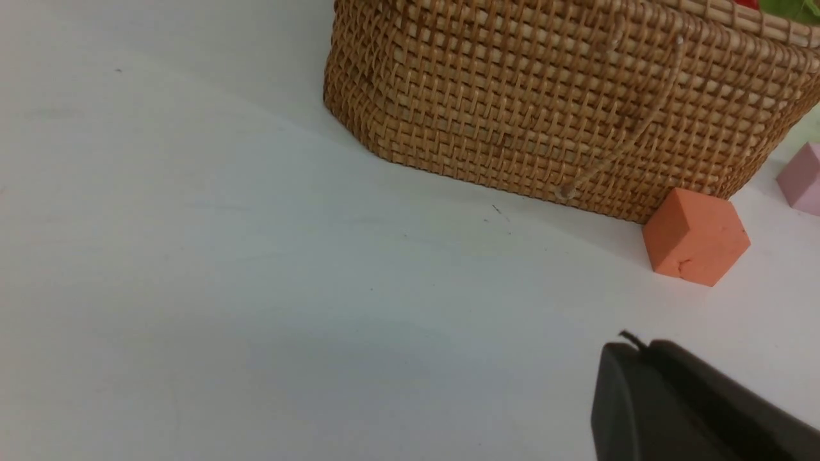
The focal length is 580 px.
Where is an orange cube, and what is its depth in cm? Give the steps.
Pixel: (695, 235)
Edge pixels: (685, 280), (707, 195)
Span in pixels = √((707 - 685)² + (280 - 195)²) = 88 px
Actual span ≈ 4.7 cm
Distance from the camera = focal length × actual span / span in pixels = 580 × 4.7 / 88 = 31.0 cm
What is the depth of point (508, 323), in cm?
26.5
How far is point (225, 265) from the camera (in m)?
0.241
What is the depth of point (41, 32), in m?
0.313
